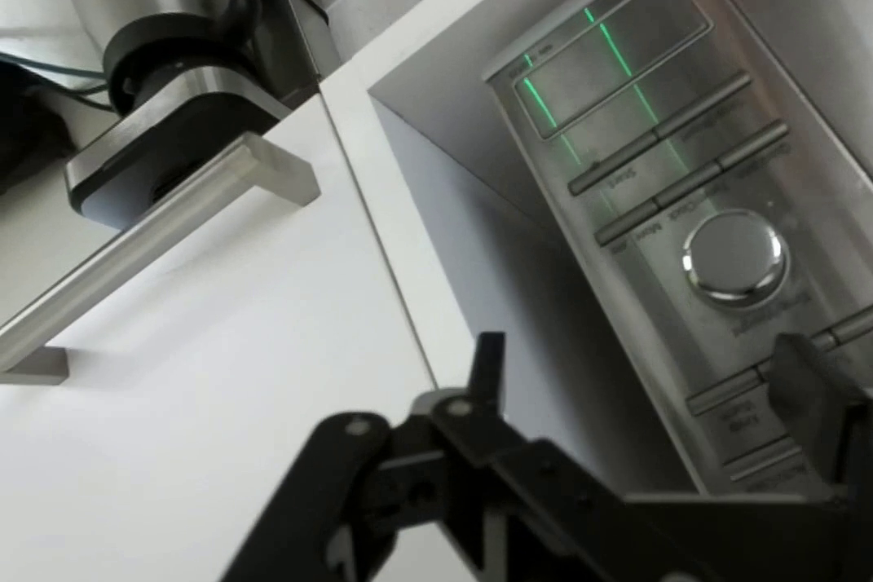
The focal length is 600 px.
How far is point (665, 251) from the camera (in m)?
0.194
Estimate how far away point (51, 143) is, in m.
1.004
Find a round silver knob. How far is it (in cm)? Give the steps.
Location: (734, 262)
Endpoints: (703, 221), (768, 296)
Size in the image = √((768 - 703)² + (296 - 221)²) = 99 px
Actual size ≈ 2.9 cm
Depth = focal length · actual size / size in the image = 600 · 2.9 / 99 = 17.6 cm
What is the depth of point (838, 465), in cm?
13.2
